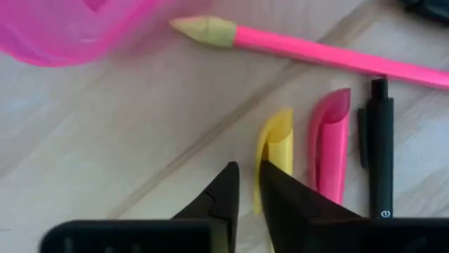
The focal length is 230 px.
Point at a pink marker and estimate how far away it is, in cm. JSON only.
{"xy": [330, 143], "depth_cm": 9.1}
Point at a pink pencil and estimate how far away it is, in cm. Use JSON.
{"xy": [316, 49], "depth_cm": 7.9}
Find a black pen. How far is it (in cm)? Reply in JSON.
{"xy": [379, 154], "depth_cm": 9.4}
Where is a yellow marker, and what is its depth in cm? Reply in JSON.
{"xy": [275, 148], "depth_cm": 9.3}
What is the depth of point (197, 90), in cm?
8.7
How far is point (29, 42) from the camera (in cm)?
8.2
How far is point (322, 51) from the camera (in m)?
0.080
